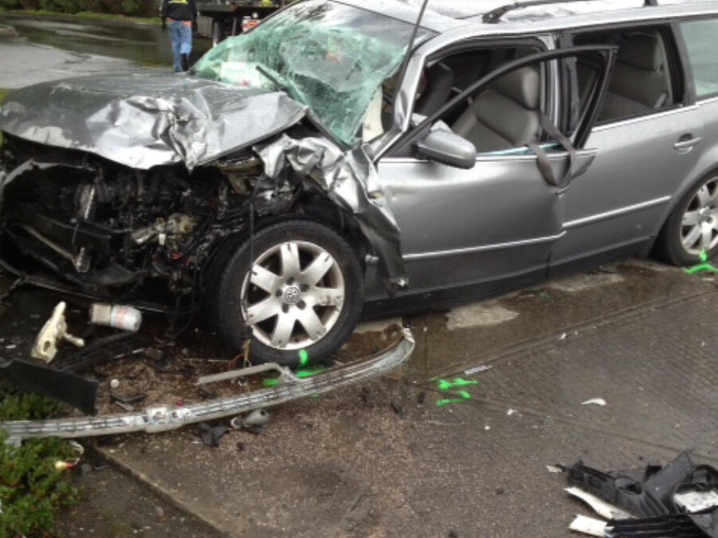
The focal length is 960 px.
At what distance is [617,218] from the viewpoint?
18.4ft

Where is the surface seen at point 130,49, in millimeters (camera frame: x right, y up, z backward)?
(-5047, 4845, -21322)

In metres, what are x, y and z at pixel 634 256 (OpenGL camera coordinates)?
(1.81, 0.08, -6.33)

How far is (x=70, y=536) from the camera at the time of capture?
343 cm

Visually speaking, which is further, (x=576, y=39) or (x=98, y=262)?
(x=576, y=39)

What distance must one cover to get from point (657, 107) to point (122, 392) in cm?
356

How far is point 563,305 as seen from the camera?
5722 millimetres

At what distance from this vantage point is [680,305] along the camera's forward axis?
228 inches

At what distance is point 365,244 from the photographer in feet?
15.5

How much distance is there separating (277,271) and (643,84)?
282 cm

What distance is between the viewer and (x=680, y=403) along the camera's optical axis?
466 cm

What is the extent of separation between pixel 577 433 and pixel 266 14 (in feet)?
58.7

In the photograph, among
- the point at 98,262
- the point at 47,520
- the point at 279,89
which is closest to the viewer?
the point at 47,520

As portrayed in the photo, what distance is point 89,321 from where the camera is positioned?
4531mm

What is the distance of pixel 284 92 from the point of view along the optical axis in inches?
197

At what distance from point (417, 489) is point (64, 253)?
6.23 ft

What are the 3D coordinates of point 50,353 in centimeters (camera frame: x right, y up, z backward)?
(-134, -37, -419)

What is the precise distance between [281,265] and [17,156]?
143cm

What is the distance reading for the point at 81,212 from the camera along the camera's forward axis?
166 inches

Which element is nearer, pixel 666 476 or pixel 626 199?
pixel 666 476

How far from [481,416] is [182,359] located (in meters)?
1.44

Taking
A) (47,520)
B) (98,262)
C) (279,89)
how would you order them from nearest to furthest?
1. (47,520)
2. (98,262)
3. (279,89)
